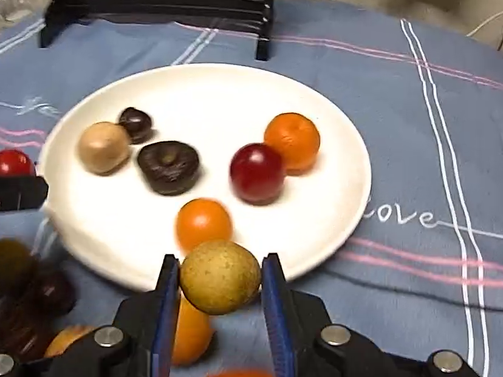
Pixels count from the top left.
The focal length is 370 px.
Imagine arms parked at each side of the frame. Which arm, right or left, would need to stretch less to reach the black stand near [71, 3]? left
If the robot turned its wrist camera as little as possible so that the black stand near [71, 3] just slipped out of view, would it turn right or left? right
